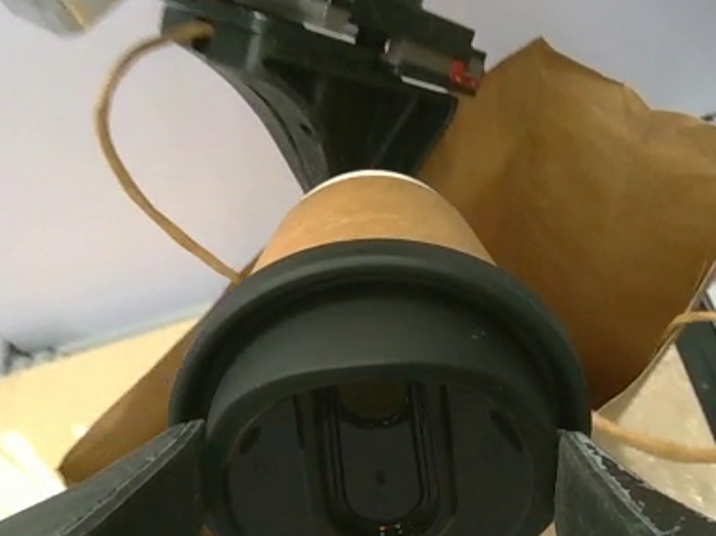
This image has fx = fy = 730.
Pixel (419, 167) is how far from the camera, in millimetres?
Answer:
The camera is 301 mm from pixel (419, 167).
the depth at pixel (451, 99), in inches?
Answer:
Around 11.1 in.
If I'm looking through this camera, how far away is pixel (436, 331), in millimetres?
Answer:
Depth: 129 mm.
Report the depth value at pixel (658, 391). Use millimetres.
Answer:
The camera is 555 mm from pixel (658, 391).
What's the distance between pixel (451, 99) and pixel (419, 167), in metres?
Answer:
About 0.032 m apart.
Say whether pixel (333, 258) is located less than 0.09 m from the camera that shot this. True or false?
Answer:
False
